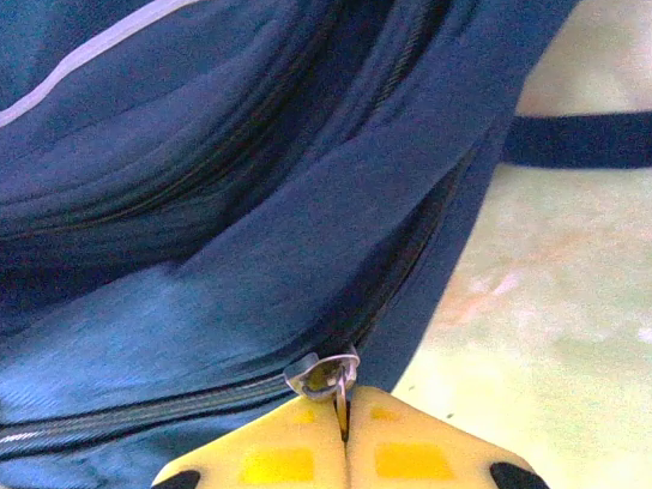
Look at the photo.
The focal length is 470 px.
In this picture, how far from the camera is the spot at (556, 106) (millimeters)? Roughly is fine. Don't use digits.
One hundred eighty-two millimetres
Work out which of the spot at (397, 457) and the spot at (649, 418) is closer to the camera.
The spot at (397, 457)
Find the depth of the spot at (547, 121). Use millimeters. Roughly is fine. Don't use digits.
One hundred eighty-one millimetres
